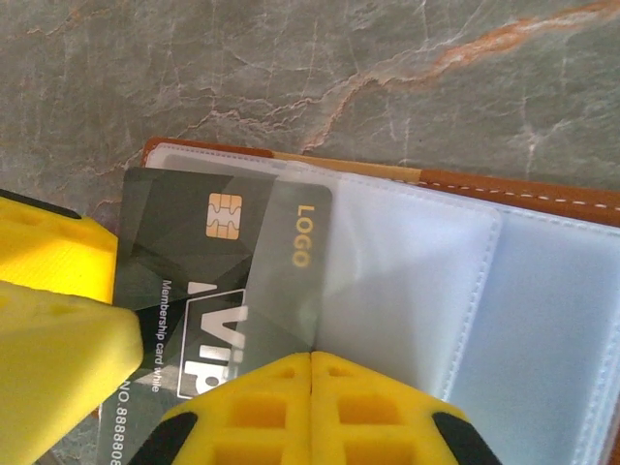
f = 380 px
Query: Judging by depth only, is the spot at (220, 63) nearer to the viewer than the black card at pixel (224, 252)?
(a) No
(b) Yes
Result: a
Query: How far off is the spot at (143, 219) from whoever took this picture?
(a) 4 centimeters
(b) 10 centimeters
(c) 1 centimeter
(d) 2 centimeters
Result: b
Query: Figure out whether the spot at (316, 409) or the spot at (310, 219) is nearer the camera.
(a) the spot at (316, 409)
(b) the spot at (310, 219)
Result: a
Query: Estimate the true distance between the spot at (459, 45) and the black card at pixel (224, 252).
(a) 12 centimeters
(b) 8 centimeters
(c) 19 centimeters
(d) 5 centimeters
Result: b
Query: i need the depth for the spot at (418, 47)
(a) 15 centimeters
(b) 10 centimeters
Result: b
